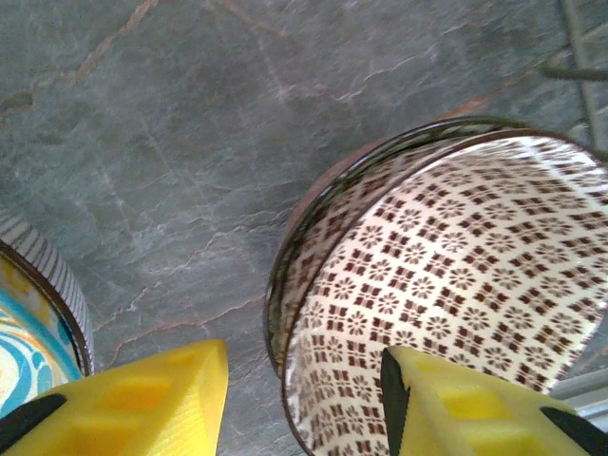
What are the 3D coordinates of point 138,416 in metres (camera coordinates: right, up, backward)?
(-0.027, -0.031, -0.062)

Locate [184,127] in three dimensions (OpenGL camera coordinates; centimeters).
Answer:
(-4.2, 3.7, -13.7)

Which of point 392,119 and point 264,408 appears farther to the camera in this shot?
point 264,408

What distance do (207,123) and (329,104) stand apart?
4.7 centimetres

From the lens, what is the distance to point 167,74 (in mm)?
129

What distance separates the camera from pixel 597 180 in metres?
0.101

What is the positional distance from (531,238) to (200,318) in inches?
5.47

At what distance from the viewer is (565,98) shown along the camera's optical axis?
17.1cm

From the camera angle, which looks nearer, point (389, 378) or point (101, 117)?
point (389, 378)

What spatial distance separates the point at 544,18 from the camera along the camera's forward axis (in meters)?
0.153

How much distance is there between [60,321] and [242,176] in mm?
83

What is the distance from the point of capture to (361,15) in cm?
13.6

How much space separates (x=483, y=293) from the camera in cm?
15.1

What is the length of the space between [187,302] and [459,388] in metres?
0.124

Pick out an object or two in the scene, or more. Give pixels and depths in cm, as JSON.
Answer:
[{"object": "brown bowl", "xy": [456, 275], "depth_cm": 15.6}]

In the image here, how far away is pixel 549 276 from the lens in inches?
5.31

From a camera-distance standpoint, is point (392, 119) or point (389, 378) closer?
point (389, 378)

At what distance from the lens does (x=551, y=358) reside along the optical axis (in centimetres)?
13.4
